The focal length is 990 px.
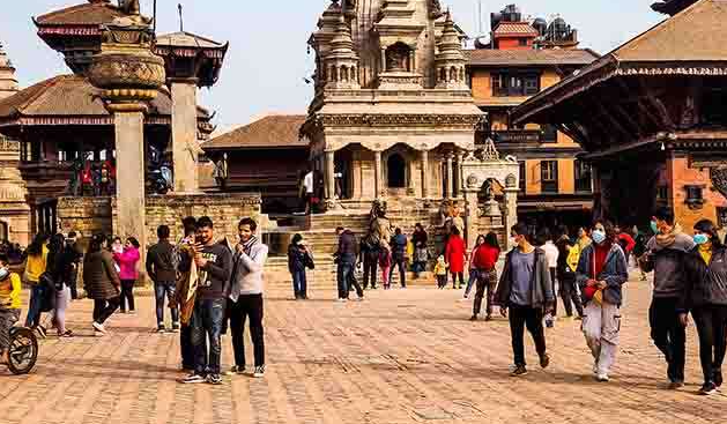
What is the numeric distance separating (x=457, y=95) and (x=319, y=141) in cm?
801

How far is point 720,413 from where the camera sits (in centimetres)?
903

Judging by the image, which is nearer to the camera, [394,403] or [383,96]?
[394,403]

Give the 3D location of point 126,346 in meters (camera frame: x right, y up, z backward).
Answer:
(-3.44, -1.94, -14.56)

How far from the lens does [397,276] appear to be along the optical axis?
3249 centimetres

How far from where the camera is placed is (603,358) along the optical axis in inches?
430

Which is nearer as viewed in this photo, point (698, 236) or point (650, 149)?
point (698, 236)

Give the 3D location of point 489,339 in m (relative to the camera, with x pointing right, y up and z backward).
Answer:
(1.92, -1.93, -15.09)

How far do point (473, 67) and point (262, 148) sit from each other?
15.0 metres

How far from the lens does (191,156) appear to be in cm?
2942

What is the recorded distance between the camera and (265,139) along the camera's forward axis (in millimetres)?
61768

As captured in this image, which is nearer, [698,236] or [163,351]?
[698,236]

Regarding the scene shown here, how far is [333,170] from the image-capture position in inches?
2079

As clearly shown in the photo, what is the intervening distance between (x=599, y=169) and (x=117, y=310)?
2670cm

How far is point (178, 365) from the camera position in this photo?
12.5 metres

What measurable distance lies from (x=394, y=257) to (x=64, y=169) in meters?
23.2

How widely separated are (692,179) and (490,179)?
754 centimetres

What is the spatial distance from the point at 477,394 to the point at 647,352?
4.24 m

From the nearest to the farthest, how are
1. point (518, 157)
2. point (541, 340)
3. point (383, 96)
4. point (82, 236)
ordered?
point (541, 340) → point (82, 236) → point (383, 96) → point (518, 157)

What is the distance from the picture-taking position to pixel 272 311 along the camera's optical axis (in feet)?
67.1

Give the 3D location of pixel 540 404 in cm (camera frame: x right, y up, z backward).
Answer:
(170, -184, -954)

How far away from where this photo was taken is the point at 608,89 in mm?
35038

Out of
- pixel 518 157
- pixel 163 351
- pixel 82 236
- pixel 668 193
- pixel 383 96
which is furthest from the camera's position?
pixel 518 157
